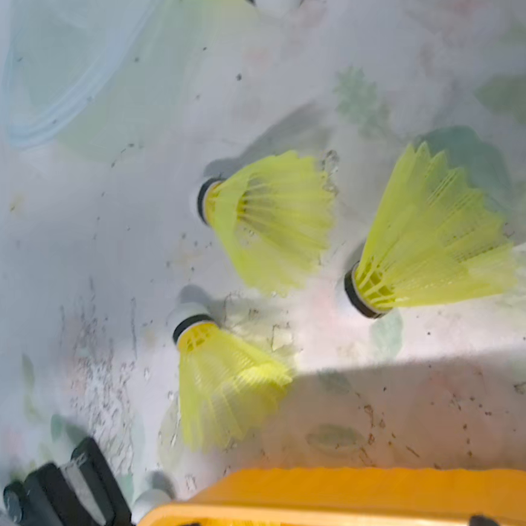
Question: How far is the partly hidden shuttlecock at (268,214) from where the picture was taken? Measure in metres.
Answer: 0.211 metres.

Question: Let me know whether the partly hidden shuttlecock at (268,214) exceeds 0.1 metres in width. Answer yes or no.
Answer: No.

